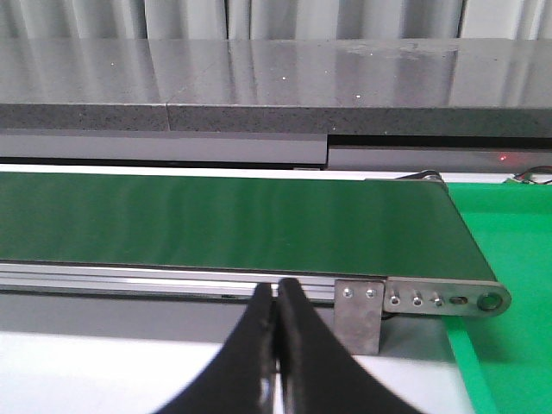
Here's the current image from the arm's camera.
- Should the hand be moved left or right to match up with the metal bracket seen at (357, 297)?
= right
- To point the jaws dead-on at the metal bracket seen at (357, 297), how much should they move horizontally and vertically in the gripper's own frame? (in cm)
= right by 5.4 and down by 9.9
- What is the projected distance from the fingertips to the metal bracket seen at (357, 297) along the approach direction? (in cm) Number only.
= 15.5
